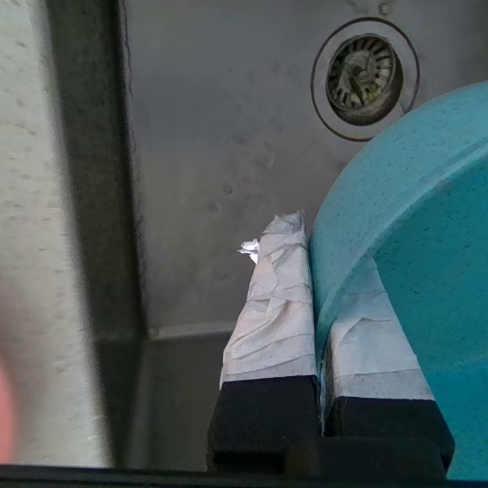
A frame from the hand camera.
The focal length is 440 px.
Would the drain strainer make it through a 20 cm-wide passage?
Yep.
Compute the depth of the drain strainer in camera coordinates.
45.3 cm.
